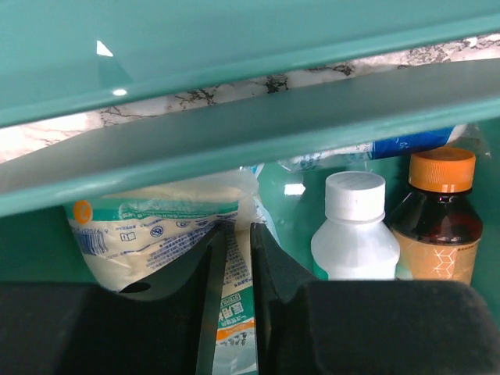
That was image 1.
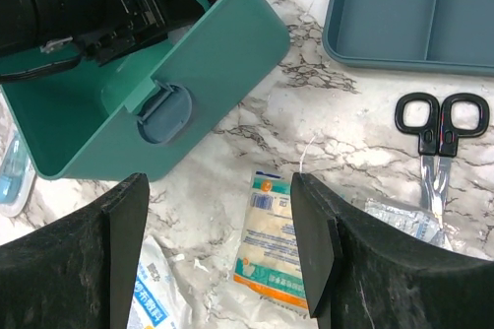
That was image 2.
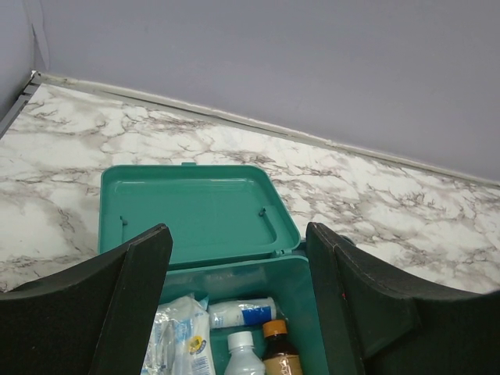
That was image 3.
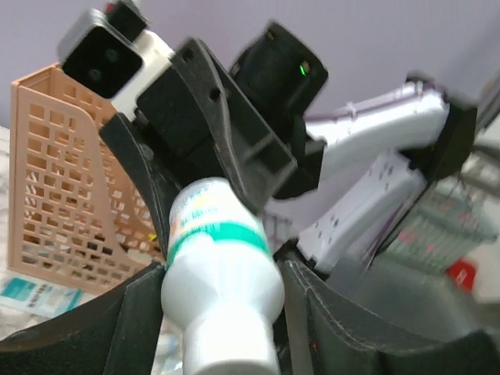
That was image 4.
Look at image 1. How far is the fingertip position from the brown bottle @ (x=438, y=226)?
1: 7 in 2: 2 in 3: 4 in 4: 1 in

3

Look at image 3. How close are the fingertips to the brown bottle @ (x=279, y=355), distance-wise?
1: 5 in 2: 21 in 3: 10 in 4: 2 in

3

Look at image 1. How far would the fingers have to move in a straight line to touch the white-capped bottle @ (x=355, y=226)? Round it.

2 in

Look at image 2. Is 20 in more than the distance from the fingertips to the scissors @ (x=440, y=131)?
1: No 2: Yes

2

